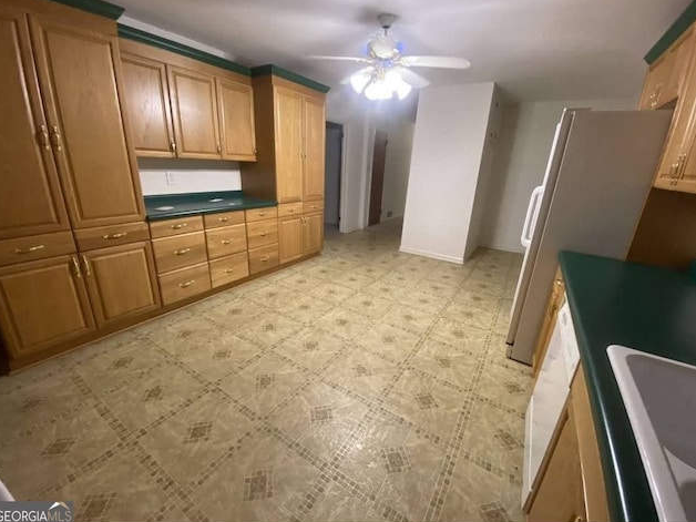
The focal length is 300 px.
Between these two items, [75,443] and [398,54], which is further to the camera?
[398,54]

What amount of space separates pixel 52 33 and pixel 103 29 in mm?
271

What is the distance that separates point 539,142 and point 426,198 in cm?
182

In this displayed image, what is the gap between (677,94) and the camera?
155cm

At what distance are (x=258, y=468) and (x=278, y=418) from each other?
10.4 inches

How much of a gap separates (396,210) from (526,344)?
535cm

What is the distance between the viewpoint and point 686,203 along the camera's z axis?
158 cm

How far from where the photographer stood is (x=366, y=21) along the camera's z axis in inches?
81.1

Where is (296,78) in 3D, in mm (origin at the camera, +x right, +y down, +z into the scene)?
(-533, -1899, 3072)

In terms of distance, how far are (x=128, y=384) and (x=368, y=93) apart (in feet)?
8.41

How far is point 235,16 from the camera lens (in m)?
2.11

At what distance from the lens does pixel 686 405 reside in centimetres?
80

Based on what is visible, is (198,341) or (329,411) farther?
(198,341)

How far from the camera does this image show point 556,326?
1409mm

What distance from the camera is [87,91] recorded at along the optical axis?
1.81 meters

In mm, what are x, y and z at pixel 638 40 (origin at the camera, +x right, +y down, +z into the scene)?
(2096, -1588, 2118)

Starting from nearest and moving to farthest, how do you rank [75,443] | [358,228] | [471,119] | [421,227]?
1. [75,443]
2. [471,119]
3. [421,227]
4. [358,228]

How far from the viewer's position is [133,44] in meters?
2.12

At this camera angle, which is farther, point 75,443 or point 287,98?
point 287,98

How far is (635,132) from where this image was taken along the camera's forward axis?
1.55 metres

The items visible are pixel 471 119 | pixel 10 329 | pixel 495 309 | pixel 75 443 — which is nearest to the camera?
pixel 75 443

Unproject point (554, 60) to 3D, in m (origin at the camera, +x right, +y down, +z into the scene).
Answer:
(1.82, -1.77, 2.59)

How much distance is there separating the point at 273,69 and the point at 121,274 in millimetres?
2253
